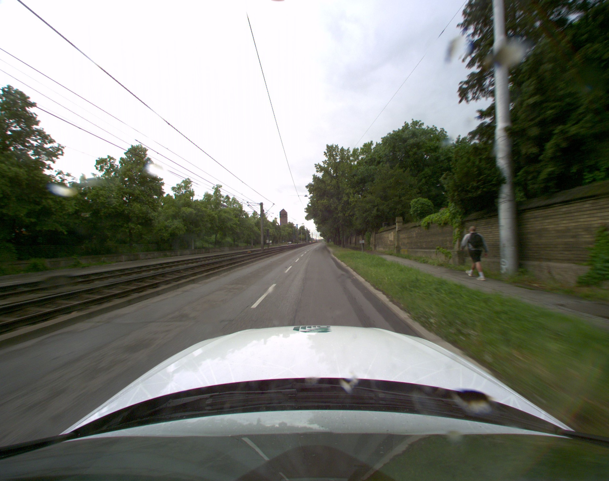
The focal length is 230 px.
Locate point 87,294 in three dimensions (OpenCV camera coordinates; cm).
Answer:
(-680, 169, 700)

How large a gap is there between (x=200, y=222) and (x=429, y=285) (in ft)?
120

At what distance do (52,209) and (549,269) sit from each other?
29.1 meters

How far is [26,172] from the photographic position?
48.4ft

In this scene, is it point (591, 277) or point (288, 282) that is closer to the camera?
point (591, 277)

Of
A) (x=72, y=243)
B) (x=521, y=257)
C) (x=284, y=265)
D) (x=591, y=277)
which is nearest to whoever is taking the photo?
(x=591, y=277)

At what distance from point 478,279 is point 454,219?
13.1ft

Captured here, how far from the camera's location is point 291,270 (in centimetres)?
1168

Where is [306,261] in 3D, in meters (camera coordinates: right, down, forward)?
(-0.16, 1.67, 17.68)

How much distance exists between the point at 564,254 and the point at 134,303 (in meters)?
11.0

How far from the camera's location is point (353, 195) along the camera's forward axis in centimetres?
3155

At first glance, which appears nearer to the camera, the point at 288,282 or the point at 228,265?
the point at 288,282

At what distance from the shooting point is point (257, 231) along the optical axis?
2591 inches

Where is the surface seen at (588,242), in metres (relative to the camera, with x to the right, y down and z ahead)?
(6.54, 0.08, 5.34)

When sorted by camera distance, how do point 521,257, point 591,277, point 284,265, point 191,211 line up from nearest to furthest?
1. point 591,277
2. point 521,257
3. point 284,265
4. point 191,211

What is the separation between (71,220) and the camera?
21767mm

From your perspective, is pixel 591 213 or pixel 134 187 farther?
pixel 134 187

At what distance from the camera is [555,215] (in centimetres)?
605

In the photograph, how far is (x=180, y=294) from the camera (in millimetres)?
6605

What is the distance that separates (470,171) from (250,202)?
30272mm

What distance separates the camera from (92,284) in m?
8.63

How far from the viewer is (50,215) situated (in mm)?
17367

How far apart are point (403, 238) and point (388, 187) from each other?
9936 mm
